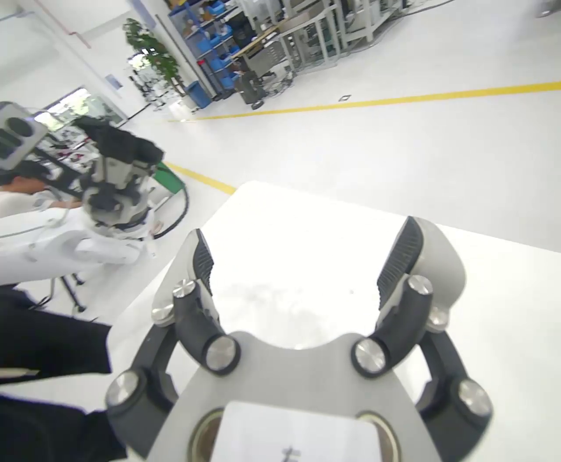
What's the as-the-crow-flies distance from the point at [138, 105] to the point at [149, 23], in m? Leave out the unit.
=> 2.227
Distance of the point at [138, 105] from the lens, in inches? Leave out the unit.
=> 228.7
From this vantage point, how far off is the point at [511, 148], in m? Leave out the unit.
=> 1.106
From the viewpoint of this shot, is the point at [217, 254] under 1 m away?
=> yes
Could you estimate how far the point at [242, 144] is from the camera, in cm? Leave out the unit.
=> 280.2
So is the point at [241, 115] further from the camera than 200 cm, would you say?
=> yes
